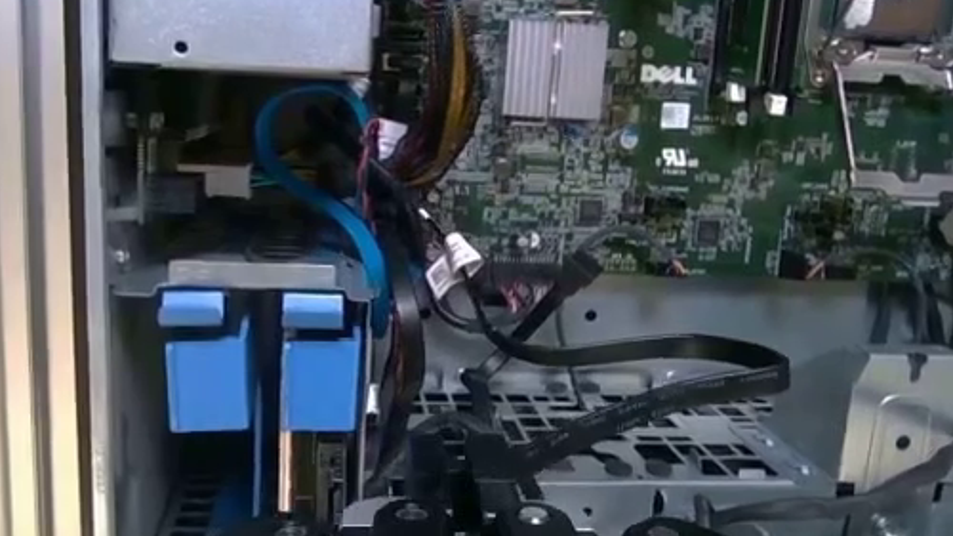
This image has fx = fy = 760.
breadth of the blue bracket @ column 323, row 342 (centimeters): 2.1
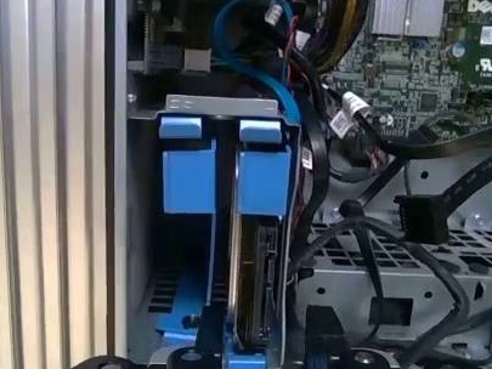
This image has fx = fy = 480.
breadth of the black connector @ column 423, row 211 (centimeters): 1.2
